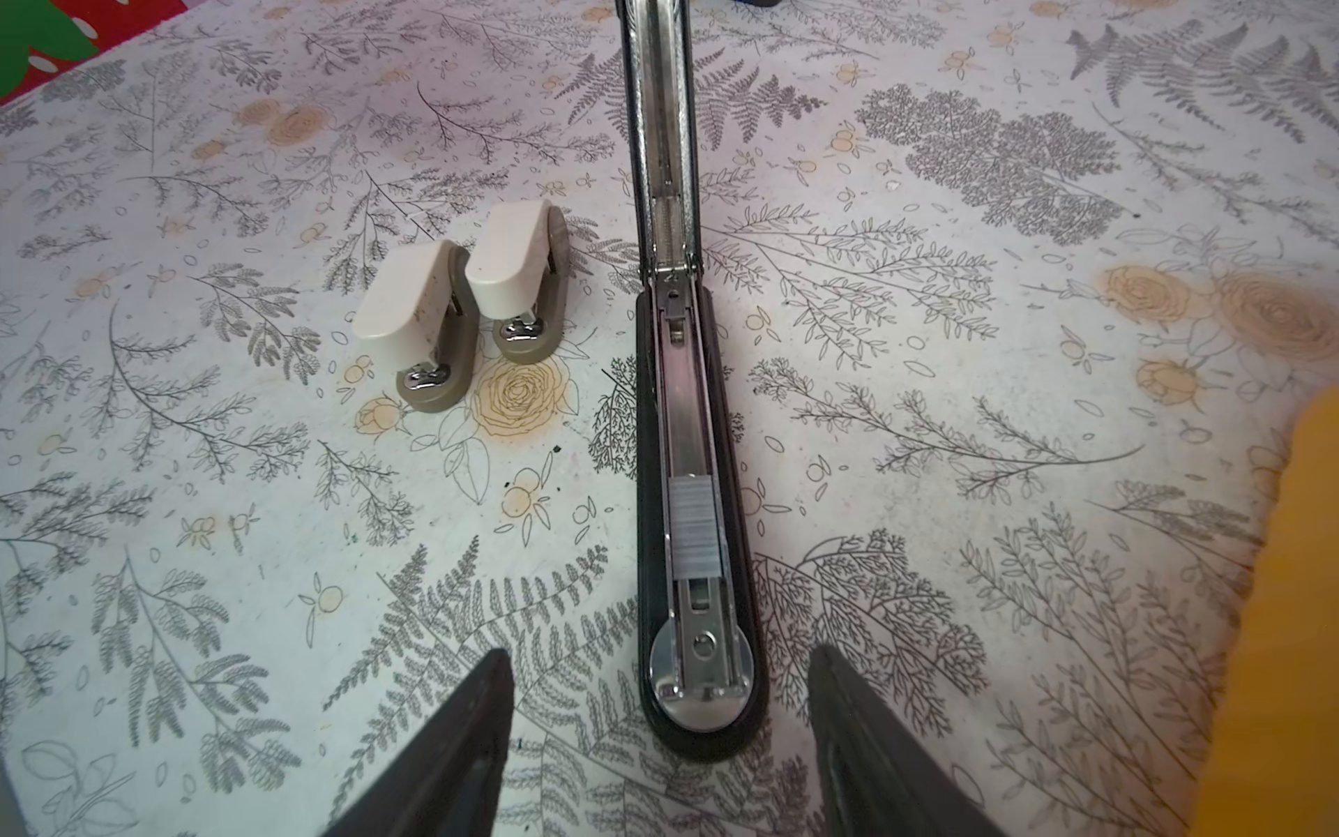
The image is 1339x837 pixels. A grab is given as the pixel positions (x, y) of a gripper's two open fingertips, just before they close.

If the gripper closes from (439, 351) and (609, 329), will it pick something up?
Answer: No

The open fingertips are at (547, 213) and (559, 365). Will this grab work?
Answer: Yes

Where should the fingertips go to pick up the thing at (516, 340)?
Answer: [[531, 376], [569, 210]]

